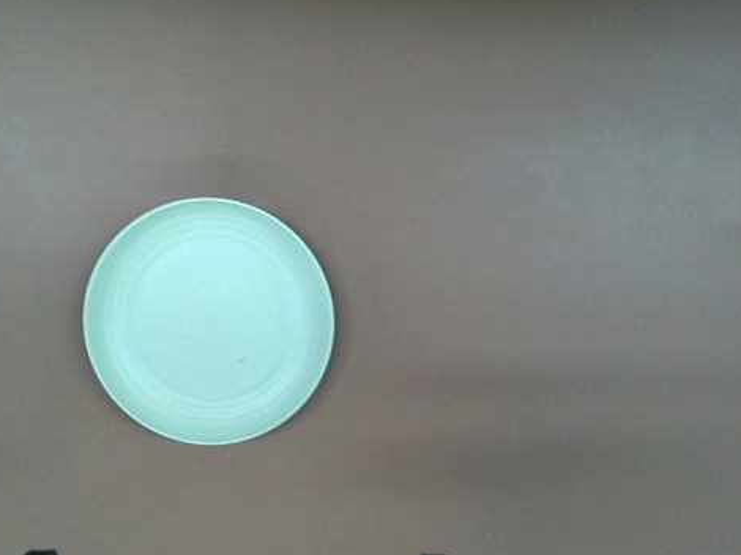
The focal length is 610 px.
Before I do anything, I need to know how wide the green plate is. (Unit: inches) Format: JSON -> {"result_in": 8.9}
